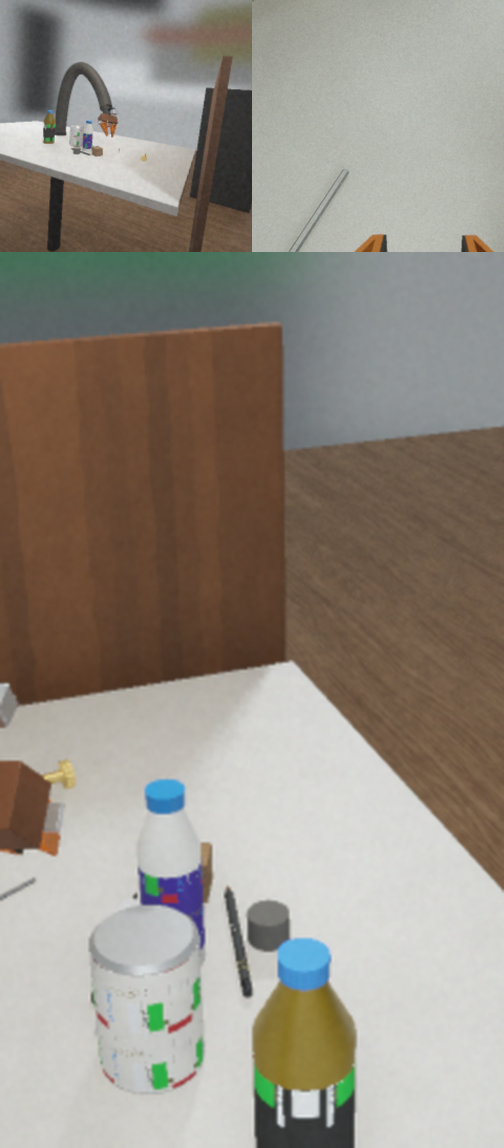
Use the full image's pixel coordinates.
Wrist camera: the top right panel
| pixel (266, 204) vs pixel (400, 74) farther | Pixel (400, 74). |
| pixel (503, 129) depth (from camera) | 8.4 inches. |
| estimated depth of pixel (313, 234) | 7.2 inches. |
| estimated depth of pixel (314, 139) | 8.2 inches. |
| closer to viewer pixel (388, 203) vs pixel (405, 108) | Pixel (388, 203). |
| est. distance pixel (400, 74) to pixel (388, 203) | 3.7 inches. |
